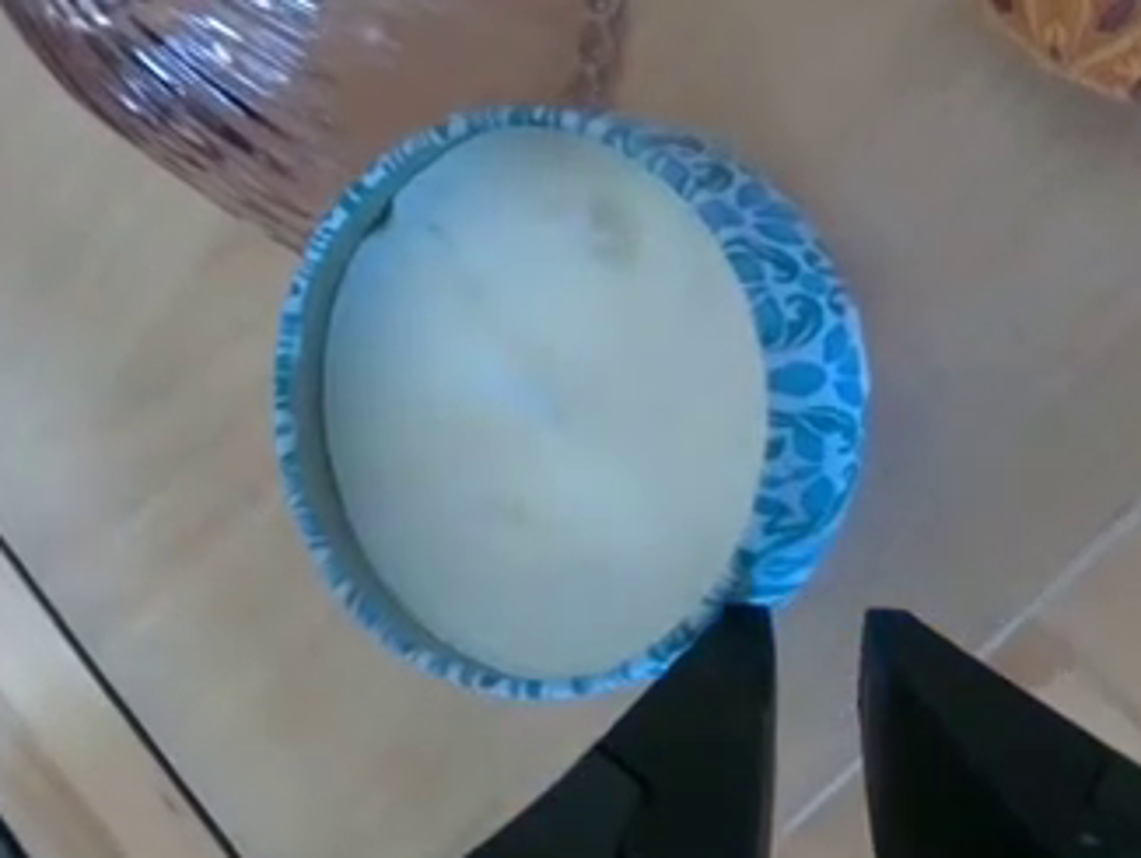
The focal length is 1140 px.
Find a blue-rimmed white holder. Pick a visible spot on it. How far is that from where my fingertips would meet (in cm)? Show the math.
Where the fingertips would meet: pixel (834, 666), depth ≈ 10.9 cm
Blue-rimmed white holder: pixel (775, 253), depth ≈ 11.0 cm
Ahead = object depth - fingertip depth = 11.0 - 10.9 = 0.1 cm
Right of the fingertips ≈ -0.6 cm
Down from the fingertips ≈ -3.9 cm
Distance = sqrt(ahead^2 + right^2 + down^2) = sqrt(0.1^2 + (-0.6)^2 + (-3.9)^2) = 3.9 cm
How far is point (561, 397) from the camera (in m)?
0.117
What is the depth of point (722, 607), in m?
0.107
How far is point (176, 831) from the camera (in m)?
0.173
